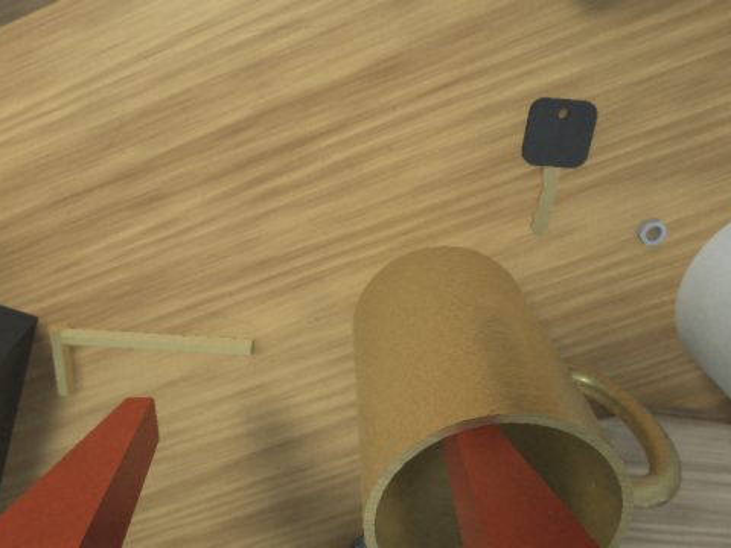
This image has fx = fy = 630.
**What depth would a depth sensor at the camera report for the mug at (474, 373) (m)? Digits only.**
0.176

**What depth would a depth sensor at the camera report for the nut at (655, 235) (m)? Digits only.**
0.257

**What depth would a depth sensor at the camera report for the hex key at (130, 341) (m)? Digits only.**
0.262

